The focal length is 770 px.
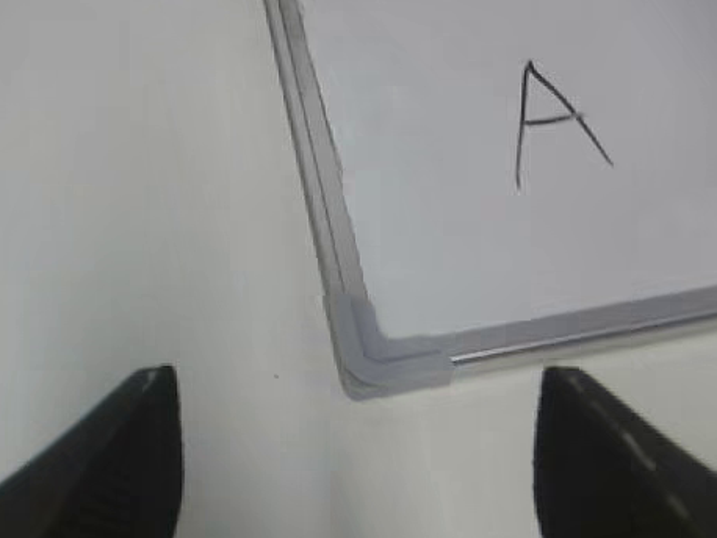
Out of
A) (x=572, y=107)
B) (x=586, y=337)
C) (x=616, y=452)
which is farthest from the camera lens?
(x=572, y=107)

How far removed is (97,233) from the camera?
381 mm

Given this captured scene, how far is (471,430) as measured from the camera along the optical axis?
1.109 feet

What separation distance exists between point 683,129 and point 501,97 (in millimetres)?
94

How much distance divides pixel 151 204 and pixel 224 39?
4.64 inches

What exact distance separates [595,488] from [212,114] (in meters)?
0.356

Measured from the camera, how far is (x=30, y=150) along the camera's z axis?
15.91 inches

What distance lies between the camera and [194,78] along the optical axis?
0.429 metres

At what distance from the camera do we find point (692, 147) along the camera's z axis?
400 millimetres

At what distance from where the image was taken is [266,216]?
1.268ft

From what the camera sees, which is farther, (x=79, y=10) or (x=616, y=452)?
(x=79, y=10)

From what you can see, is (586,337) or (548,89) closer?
(586,337)

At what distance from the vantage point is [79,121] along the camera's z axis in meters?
0.414

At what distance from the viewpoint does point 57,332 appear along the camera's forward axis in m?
0.356

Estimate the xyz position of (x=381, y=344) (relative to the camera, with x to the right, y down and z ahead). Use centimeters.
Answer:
(1.0, 3.4, 34.7)

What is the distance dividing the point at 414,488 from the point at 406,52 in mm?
237

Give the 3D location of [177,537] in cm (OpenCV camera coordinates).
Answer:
(-7.3, 10.7, 31.5)

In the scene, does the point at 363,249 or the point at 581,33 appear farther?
the point at 581,33

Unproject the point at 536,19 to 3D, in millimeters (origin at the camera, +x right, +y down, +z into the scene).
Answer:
(102, -144, 442)

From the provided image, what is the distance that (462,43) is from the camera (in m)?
0.433

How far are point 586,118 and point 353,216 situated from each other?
13.7 centimetres

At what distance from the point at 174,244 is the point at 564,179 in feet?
0.649

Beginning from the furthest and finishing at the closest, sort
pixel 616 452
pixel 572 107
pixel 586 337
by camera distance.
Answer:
pixel 572 107, pixel 586 337, pixel 616 452
